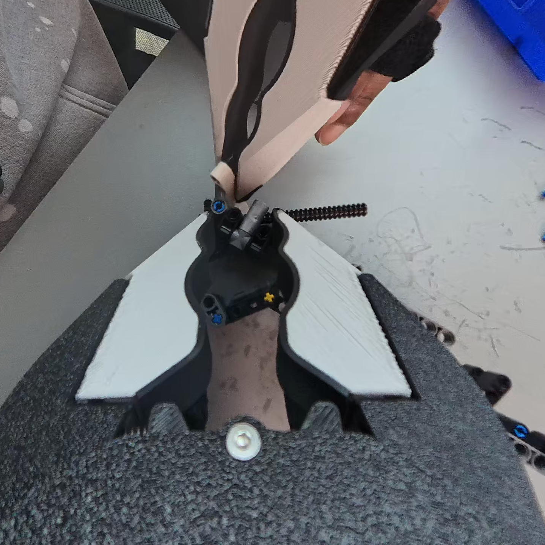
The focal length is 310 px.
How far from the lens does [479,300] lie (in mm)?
226

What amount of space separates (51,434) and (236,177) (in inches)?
4.50

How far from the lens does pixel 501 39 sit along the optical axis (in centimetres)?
29.3

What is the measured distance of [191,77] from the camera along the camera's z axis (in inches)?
8.48

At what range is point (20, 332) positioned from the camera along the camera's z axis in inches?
6.28

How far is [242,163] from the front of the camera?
0.13 m

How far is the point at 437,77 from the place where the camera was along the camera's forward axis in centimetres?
26.6

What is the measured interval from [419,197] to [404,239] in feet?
0.12

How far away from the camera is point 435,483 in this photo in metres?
0.05

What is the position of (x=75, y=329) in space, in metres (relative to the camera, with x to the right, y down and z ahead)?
(-0.050, 0.014, 0.074)

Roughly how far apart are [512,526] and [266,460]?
3.7cm

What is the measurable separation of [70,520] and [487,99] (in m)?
0.36

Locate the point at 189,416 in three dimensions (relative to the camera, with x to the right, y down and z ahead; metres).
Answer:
(-0.046, 0.077, 0.171)

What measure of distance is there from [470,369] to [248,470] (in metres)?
0.14

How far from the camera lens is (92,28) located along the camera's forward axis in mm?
210

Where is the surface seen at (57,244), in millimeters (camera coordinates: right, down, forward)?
(-131, -18, 172)

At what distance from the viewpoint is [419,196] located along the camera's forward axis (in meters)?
0.23

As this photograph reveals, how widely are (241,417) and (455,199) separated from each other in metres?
0.22
